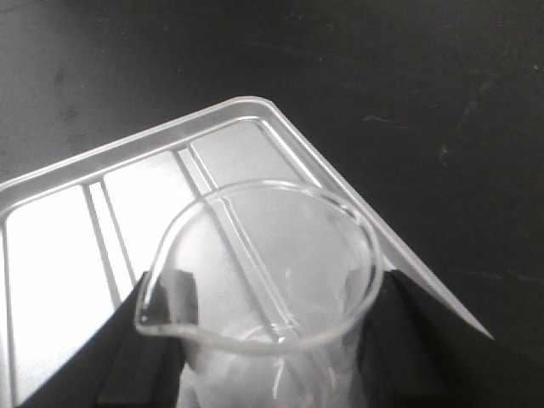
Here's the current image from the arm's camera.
**Question:** does the spot at (324, 253) sit closer to the lens than the spot at (32, 161) does
**Answer:** Yes.

**Question:** does the spot at (542, 316) sit closer to the lens than the spot at (104, 34) does
**Answer:** Yes.

**Question:** does the spot at (280, 257) sit closer to the lens than the spot at (516, 229) does
**Answer:** Yes.

**Question:** What's the depth of the spot at (233, 232) in this frame? Use a full sentence.
**Answer:** The camera sees the spot at (233, 232) at a depth of 6.8 inches.

**Question:** Say how far the spot at (280, 257) is from the spot at (233, 232). Use a full sentence.
**Answer:** Taking depth into account, the spot at (280, 257) and the spot at (233, 232) are 1.4 inches apart.

**Question:** What's the 3D distance the spot at (324, 253) to the spot at (542, 316)? Use a full sentence.
**Answer:** The vector from the spot at (324, 253) to the spot at (542, 316) has a length of 3.2 inches.

